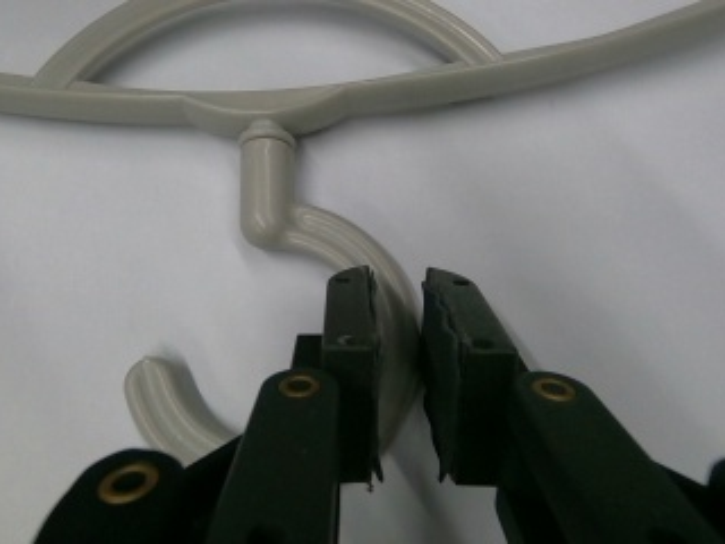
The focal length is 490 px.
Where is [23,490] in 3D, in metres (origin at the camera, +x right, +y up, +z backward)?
(-0.074, -0.048, -0.104)

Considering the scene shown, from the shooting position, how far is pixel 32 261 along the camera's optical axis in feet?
0.35

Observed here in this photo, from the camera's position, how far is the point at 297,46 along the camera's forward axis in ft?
0.43

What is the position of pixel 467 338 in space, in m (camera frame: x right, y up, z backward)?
(0.016, -0.010, -0.074)

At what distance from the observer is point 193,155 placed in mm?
118

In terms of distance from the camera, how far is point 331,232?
103 mm

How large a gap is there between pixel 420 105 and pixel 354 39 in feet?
0.10

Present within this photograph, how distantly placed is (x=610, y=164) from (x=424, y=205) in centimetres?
4.5

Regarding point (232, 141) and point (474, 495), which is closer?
point (474, 495)

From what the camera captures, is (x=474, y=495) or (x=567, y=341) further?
(x=567, y=341)

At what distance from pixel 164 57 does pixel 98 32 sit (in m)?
0.02

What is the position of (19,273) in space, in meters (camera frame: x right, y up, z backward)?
(-0.076, 0.000, -0.105)

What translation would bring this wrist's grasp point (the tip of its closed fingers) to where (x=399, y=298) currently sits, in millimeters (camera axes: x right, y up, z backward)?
(2, 3, 12)

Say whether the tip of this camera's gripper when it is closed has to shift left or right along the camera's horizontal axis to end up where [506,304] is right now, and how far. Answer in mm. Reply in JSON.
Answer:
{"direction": "right", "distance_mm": 25}

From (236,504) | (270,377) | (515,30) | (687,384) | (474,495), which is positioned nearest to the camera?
(236,504)

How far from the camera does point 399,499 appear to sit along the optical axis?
0.09 m

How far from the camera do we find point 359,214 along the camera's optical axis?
110mm

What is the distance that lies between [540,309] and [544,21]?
3.54 inches

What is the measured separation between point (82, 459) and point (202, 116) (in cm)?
7.8

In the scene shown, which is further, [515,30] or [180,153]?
[515,30]

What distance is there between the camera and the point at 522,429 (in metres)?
0.07

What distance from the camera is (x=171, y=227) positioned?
0.11m

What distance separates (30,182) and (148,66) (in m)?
0.04

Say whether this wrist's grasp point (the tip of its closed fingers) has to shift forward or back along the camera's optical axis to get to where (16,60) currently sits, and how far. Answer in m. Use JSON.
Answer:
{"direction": "forward", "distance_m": 0.022}

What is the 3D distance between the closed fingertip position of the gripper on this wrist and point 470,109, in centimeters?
5.3

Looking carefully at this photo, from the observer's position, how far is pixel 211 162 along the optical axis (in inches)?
4.60

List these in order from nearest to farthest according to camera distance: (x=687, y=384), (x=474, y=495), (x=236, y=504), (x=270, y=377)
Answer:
1. (x=236, y=504)
2. (x=270, y=377)
3. (x=474, y=495)
4. (x=687, y=384)
